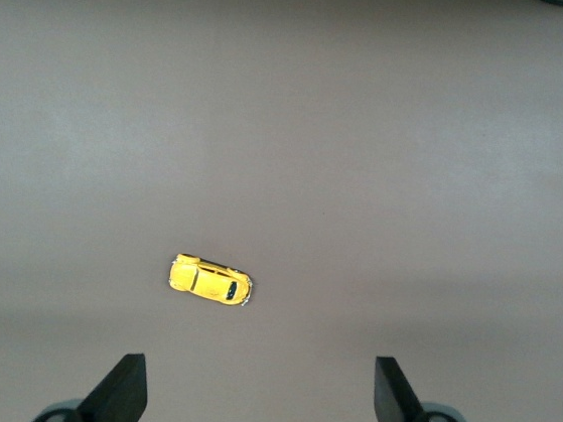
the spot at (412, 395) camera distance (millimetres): 117
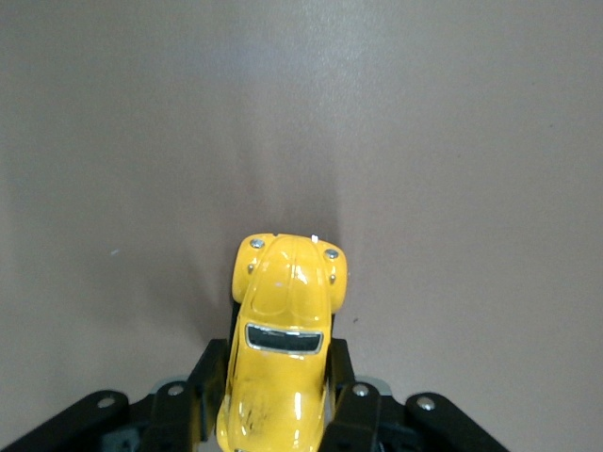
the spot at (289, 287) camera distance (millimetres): 136
